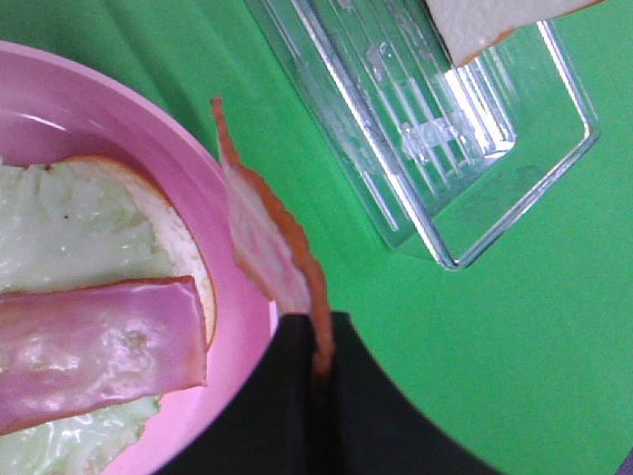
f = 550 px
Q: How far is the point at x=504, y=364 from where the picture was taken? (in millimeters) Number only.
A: 335
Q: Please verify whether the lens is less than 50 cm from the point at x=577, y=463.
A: Yes
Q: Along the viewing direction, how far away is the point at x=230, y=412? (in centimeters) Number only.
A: 8.1
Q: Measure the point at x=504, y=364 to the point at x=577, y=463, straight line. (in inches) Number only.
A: 3.7
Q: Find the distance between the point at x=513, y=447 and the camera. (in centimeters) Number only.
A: 33.8
